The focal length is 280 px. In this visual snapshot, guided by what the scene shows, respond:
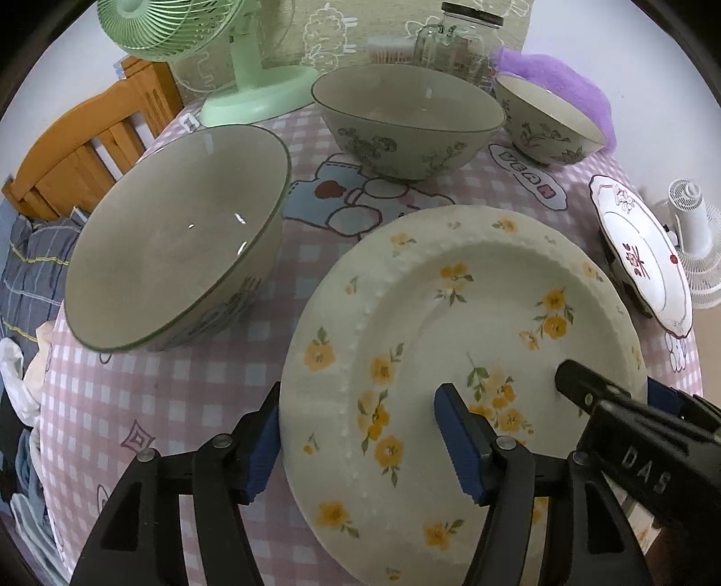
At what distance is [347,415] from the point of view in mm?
97

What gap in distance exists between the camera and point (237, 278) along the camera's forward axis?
0.08 meters

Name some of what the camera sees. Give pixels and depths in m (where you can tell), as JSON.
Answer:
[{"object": "green fan", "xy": [238, 59]}, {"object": "pink checked tablecloth", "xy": [189, 383], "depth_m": 0.129}, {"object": "purple plush", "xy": [554, 76]}, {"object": "glass jar", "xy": [459, 40]}]

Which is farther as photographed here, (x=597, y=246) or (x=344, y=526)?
(x=597, y=246)

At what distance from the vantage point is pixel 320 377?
0.10 meters

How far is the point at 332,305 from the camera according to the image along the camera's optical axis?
0.367 ft

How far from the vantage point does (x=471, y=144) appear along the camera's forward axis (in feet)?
0.40

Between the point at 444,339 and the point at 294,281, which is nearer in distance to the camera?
the point at 444,339

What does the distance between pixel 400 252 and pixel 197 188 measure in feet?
0.39

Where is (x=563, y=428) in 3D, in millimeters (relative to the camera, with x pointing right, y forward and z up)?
(111, 115, -63)

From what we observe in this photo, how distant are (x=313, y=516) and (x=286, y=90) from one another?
367mm

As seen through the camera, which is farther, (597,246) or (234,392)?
(597,246)

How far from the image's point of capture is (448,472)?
0.11 m

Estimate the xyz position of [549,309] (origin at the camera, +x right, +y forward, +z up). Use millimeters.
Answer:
(108, 135, 3)

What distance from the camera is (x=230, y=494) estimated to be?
0.05 m

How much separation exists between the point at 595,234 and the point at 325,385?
26.5cm

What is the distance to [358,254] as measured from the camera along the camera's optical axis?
122 millimetres
